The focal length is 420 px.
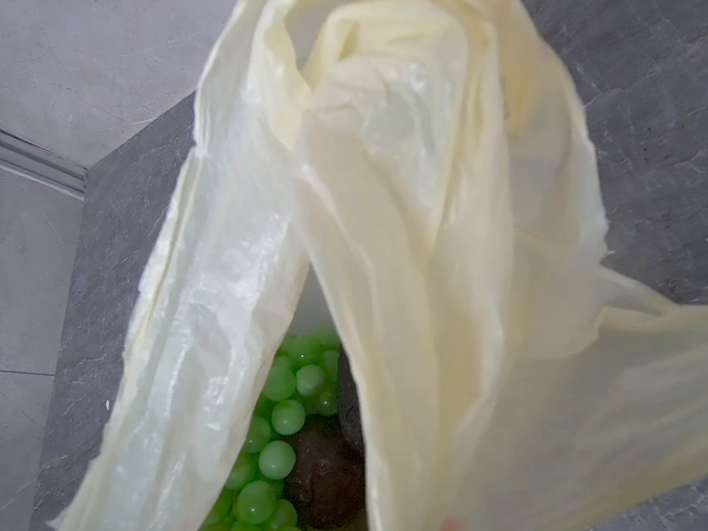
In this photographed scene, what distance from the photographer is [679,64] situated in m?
0.210

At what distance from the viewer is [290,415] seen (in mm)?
233

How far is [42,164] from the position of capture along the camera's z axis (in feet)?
2.281

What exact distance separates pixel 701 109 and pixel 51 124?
2.423 ft

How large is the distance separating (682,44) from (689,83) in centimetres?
2.2

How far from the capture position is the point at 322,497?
0.729ft

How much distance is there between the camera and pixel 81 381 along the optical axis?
52.8 centimetres

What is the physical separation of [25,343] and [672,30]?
0.789m

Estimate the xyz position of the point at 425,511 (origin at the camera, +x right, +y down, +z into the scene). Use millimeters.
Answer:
(14, 45, 77)

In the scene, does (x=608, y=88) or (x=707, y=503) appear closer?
(x=707, y=503)

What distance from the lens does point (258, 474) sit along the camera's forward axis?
9.08 inches

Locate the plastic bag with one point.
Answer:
[413, 191]

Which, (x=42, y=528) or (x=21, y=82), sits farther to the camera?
(x=21, y=82)

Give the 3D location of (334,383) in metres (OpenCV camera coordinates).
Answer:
(-0.010, 0.064, 0.236)

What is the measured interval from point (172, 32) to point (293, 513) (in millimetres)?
476

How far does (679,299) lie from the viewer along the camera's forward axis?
0.180 metres

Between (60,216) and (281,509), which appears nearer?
(281,509)

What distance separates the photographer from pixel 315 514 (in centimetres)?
22.3
